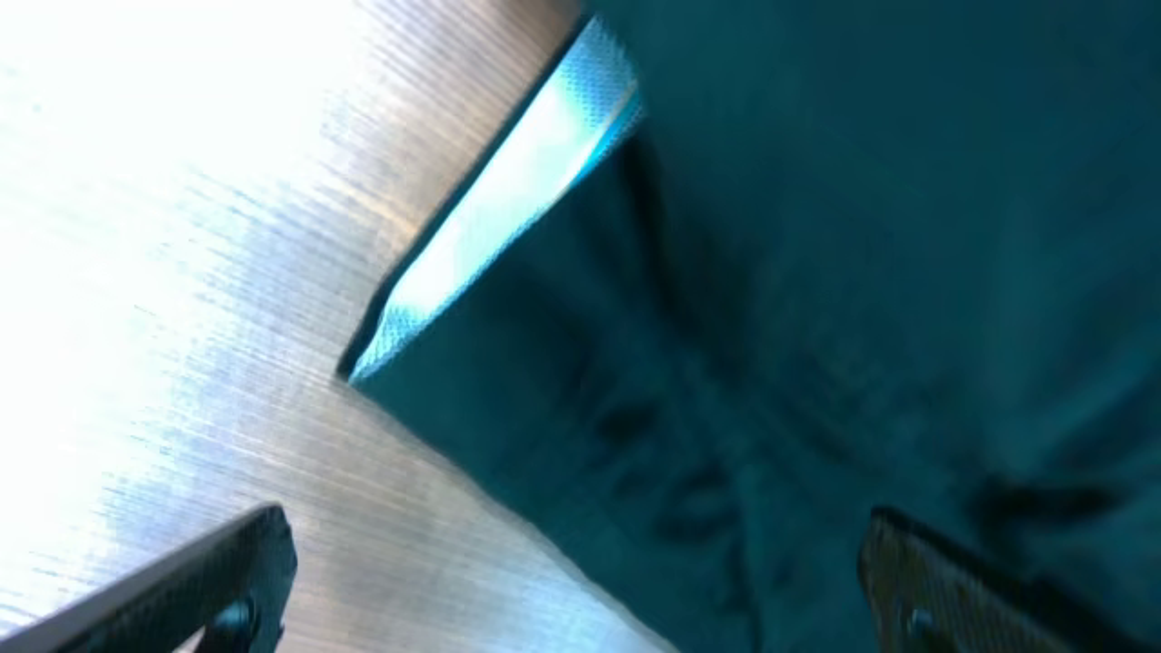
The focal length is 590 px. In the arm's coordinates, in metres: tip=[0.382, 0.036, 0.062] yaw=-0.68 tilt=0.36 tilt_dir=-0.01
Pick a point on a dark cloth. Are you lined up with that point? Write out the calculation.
Dark cloth: pixel (817, 323)
Spot straight below the gripper: (504, 388)
Gap right in the picture: about 0.095 m
Gap up in the picture: about 0.015 m
Picture right, in the arm's axes = (cos(yaw), sin(yaw)) = (cos(-0.68), sin(-0.68)) = (0.778, -0.629)
Picture up, in the arm's axes = (-sin(yaw), cos(yaw)) = (0.629, 0.778)
Move = gap right * picture right + gap up * picture up = 0.095 * (0.778, -0.629) + 0.015 * (0.629, 0.778) = (0.083, -0.048) m
Target = tip + move = (0.382, 0.036) + (0.083, -0.048) = (0.465, -0.012) m
Distance to move = sqrt(0.083^2 + (-0.048)^2) = 0.096 m
Lined up (within 0.02 m)? 0.096 >= 0.02, so no
